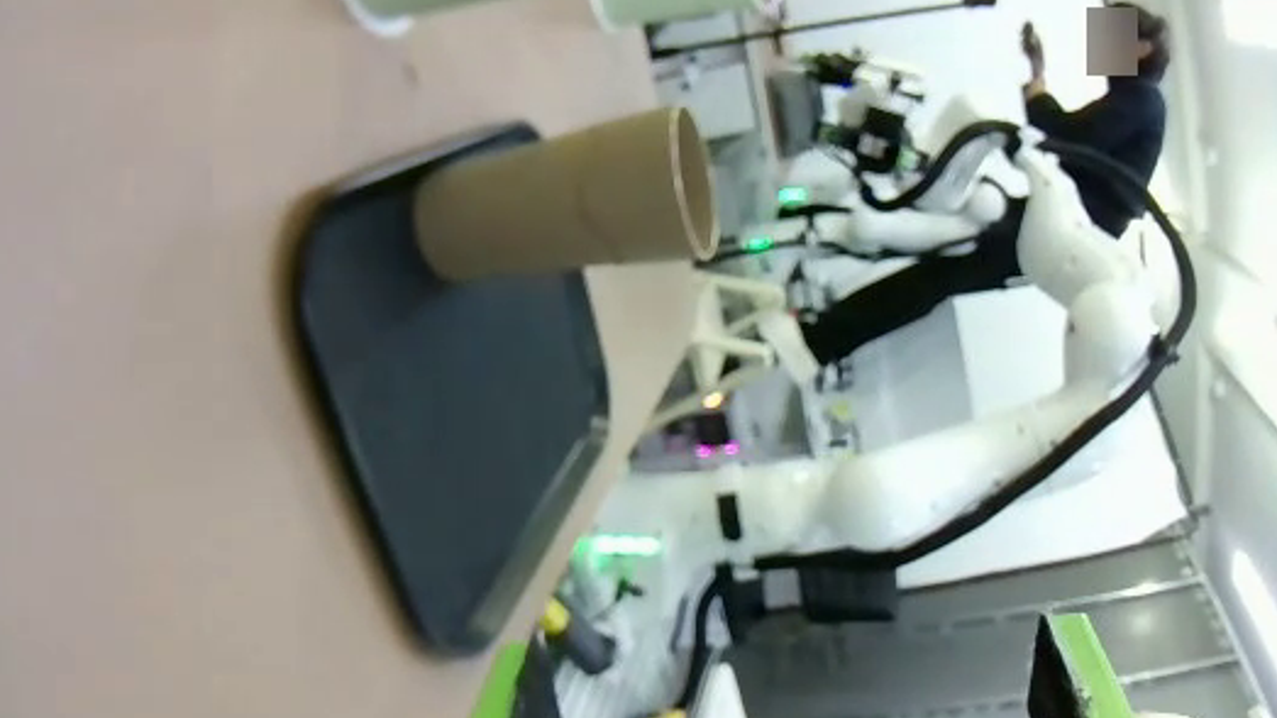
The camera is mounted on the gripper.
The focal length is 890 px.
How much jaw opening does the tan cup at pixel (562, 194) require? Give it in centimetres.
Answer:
Around 7.2 centimetres across.
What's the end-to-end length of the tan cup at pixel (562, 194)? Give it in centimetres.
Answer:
17.3 centimetres or so.
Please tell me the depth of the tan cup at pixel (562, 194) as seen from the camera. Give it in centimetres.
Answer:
Close to 45.5 centimetres.
